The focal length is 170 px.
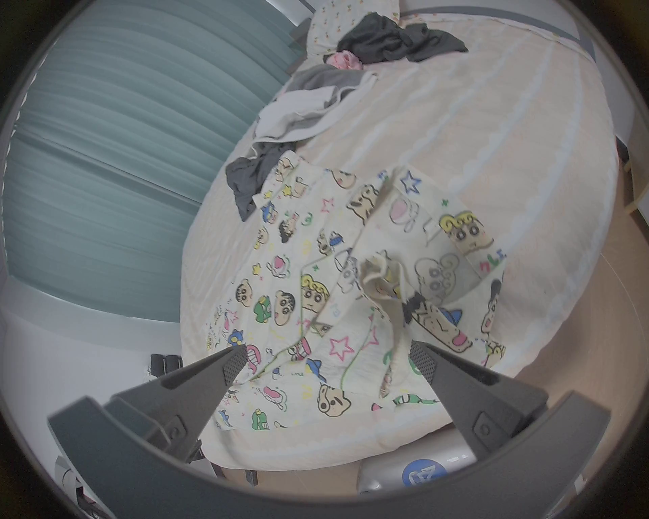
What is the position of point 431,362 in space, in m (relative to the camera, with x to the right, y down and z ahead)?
(0.052, 0.049, 0.068)

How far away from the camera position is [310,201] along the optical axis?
0.26 meters

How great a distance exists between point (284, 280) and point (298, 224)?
0.09 m

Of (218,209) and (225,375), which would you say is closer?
(225,375)

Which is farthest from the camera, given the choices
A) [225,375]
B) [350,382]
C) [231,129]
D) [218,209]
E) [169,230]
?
[169,230]

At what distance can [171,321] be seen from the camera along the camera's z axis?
1.71 meters

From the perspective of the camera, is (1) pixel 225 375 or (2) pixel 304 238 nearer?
(1) pixel 225 375

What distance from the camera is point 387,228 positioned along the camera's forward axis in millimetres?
181

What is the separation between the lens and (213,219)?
70.1cm

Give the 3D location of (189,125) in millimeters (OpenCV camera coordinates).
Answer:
(-970, -966, 863)

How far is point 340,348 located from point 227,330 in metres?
0.31

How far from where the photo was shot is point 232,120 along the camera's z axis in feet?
3.32

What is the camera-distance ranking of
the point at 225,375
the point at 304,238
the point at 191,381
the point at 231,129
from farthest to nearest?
the point at 231,129
the point at 304,238
the point at 225,375
the point at 191,381

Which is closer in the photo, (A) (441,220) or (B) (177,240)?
(A) (441,220)

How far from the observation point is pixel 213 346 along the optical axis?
38.3 centimetres

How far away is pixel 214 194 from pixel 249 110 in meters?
0.79

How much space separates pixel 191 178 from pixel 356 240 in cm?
155.0

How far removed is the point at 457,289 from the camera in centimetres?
12.7

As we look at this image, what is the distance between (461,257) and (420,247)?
0.04 m

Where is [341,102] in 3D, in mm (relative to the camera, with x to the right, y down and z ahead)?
(37, -335, 294)

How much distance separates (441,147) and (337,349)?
0.848 ft

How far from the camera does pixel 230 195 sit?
625mm

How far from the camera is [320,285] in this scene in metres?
0.21
